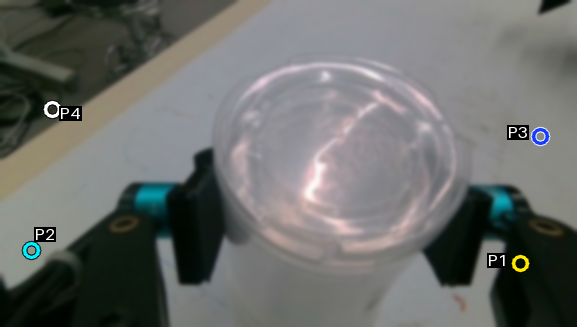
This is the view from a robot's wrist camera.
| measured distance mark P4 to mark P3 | 154.5 cm |
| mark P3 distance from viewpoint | 30.5 cm |
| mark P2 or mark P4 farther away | Mark P4 |
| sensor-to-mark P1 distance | 6.3 cm |
